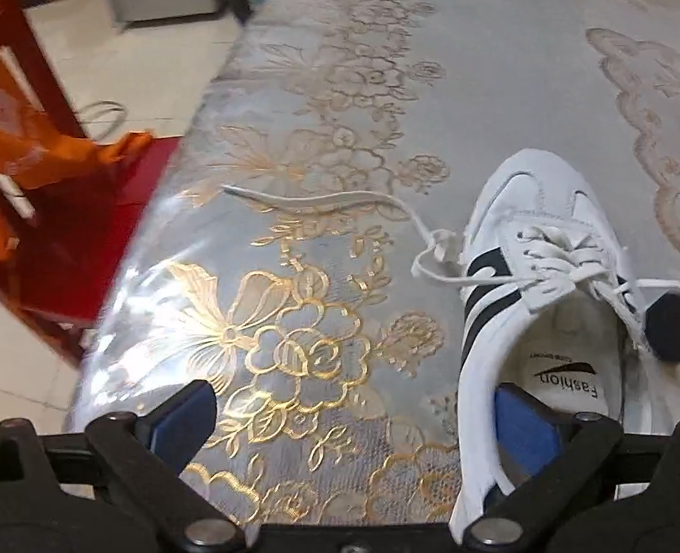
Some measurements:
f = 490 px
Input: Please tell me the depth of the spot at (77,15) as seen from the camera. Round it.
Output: approx. 82in
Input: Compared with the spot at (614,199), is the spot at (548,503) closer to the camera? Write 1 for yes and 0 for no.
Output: 1
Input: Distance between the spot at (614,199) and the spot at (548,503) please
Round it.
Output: approx. 11in
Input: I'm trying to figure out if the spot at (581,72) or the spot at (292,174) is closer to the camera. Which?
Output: the spot at (292,174)
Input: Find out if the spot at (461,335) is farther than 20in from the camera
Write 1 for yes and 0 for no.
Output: 0
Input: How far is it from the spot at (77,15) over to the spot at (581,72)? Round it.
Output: approx. 106in
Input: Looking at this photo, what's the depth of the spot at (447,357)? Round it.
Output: approx. 9in
